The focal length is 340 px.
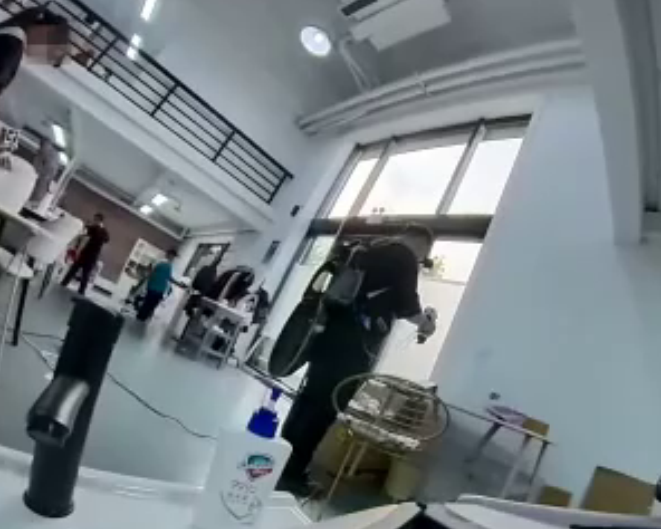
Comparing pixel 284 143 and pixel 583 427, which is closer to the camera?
pixel 583 427

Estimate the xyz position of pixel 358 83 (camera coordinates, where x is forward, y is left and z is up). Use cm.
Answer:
(558.3, -35.6, 303.9)

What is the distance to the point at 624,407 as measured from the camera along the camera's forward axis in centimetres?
141.4

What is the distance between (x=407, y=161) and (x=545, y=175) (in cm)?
244.4

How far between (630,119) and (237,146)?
5.96 metres

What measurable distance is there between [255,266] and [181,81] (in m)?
3.35

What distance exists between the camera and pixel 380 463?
1.93 m

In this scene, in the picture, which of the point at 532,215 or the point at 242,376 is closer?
the point at 532,215

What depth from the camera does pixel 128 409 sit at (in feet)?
5.44

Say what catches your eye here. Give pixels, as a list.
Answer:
- faucet (56, 434)

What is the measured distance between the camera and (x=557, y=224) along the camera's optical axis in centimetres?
242.2

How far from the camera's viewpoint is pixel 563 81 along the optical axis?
10.648 ft

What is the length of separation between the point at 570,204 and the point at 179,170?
5.44 m

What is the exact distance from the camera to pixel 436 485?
6.072 ft

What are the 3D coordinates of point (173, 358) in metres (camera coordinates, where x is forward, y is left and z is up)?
(3.477, 1.689, -0.919)

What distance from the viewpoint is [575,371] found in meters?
1.75

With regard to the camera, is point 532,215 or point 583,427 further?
point 532,215

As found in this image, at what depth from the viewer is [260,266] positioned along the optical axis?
5.68 m
